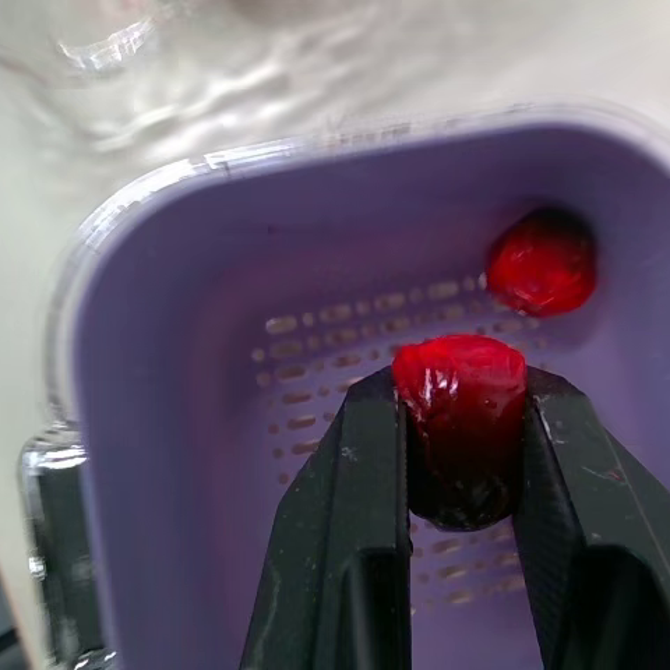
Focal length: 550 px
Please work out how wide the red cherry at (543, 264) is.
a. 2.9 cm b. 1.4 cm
a
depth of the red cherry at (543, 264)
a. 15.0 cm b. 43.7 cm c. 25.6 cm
a
